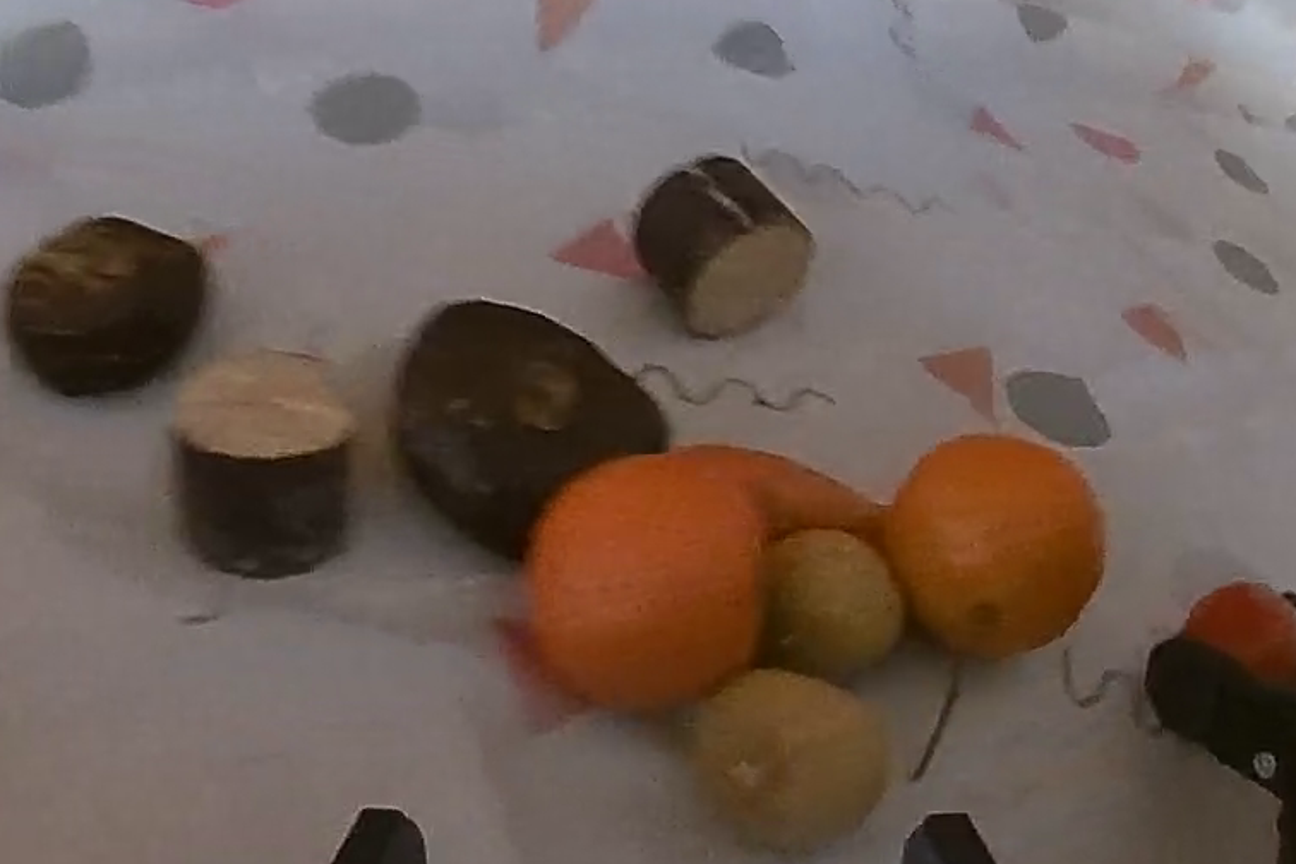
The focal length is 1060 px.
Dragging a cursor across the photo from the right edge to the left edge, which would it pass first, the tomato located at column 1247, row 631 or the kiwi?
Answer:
the tomato
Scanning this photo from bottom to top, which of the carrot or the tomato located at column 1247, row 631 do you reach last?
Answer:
the carrot
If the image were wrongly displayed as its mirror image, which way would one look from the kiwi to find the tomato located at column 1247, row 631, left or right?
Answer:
left
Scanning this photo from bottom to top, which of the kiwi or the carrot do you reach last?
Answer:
the carrot
